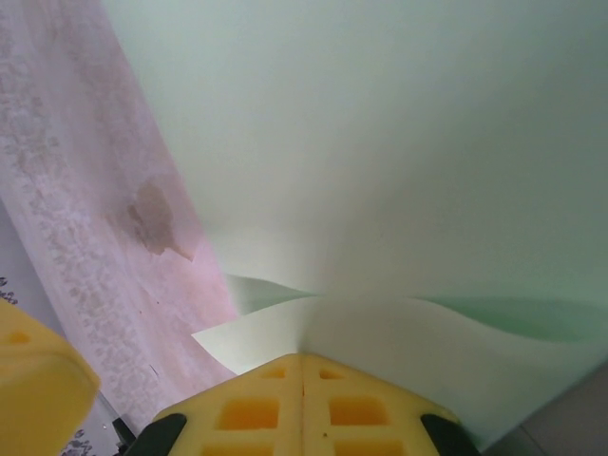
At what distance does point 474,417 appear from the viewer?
0.203ft

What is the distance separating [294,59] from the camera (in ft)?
0.200

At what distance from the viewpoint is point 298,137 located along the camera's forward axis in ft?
0.219

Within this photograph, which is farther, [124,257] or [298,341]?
[124,257]

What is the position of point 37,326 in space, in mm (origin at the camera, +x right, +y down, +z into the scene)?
(-61, 22, 84)

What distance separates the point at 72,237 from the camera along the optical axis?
24.2 cm

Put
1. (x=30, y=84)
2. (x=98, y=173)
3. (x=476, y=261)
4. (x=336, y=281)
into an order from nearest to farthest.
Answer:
1. (x=476, y=261)
2. (x=336, y=281)
3. (x=98, y=173)
4. (x=30, y=84)

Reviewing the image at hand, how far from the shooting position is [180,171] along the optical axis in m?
0.103

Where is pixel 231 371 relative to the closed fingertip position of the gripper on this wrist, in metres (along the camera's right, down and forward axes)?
(-0.026, 0.013, 0.034)

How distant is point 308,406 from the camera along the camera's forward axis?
6.6 cm

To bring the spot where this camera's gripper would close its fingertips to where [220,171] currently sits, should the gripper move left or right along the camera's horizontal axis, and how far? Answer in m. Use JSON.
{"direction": "left", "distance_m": 0.020}

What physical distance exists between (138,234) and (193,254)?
4.3 centimetres

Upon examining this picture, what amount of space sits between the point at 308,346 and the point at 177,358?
106 mm

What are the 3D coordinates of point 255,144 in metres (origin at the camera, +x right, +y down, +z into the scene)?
(-0.010, -0.018, 0.076)

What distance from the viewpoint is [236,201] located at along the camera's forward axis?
0.291ft

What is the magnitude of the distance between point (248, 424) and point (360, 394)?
23 millimetres

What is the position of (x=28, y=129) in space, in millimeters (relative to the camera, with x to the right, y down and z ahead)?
(-160, -60, 215)

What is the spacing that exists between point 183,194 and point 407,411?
0.258 ft

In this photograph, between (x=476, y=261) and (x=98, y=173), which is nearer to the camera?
(x=476, y=261)

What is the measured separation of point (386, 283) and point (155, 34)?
3.05 inches

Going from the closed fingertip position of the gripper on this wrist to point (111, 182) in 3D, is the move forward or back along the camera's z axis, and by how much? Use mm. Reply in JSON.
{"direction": "forward", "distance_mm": 53}

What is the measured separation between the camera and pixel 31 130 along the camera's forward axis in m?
0.212

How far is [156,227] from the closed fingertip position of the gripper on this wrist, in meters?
0.074

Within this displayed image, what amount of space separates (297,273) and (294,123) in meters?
0.032

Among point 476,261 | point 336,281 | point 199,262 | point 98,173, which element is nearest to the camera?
point 476,261

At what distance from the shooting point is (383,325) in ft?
0.227

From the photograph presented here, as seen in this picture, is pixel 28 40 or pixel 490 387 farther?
pixel 28 40
